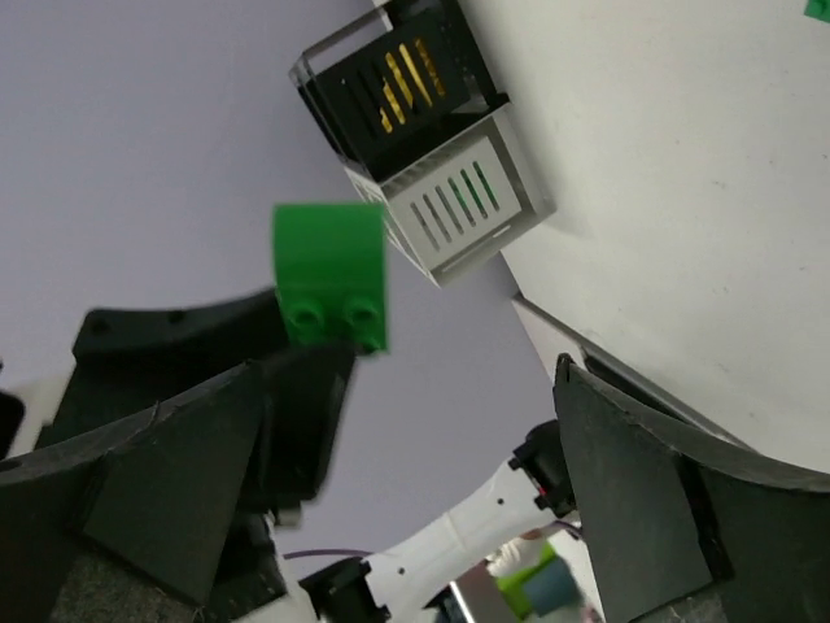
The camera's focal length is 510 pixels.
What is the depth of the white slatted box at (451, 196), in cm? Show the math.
Actual span ≈ 10.4 cm
Edges: (433, 152), (479, 261)
Span in the image = sqrt((479 - 433)^2 + (261 - 152)^2) = 118 px
Distance = focal length * actual span / span in the image = 510 * 10.4 / 118 = 44.9 cm
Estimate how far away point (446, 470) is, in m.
0.883
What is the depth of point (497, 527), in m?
0.503
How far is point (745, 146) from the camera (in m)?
0.232
